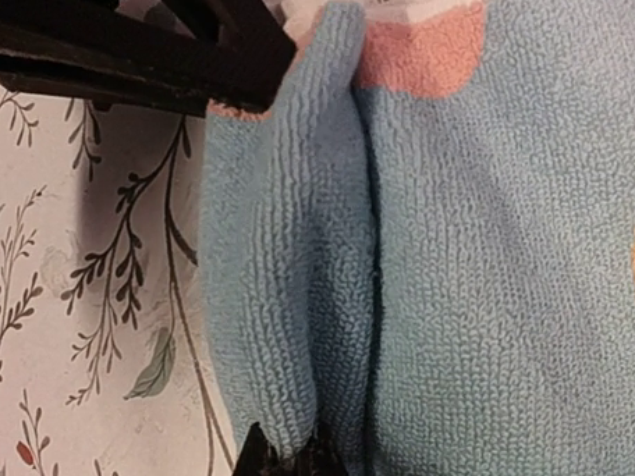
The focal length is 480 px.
[request] If I'm looking through this camera, how far away is point column 405, row 437? Measure in cm. Leave out the unit.
[reply] 8.8
[request] Camera-to-point column 124, row 357 range? Measure in cm. Leave out the unit.
[reply] 13.0
[request] Let me check the distance from point column 532, row 196 to point column 162, row 247. Measure in cm. Leave out the unit.
[reply] 9.8
[request] How far would I have to move to get from point column 156, row 423 to point column 124, row 357 in a straight line? Measure in cm. Leave out the unit.
[reply] 2.2
[request] How far would I have to move to get from point column 373, row 116 to point column 405, row 437 in a straight line? Measure in cm. Leave out the unit.
[reply] 6.7
[request] Please tell me the depth of point column 229, row 469 as seen from the camera. Measure in cm. Leave out the unit.
[reply] 11.5
[request] How far from the camera would you say point column 156, row 423 is? Measure in cm. Leave out the unit.
[reply] 12.3
[request] Point column 373, row 116 — depth? Measure in cm. Leave out the unit.
[reply] 10.1
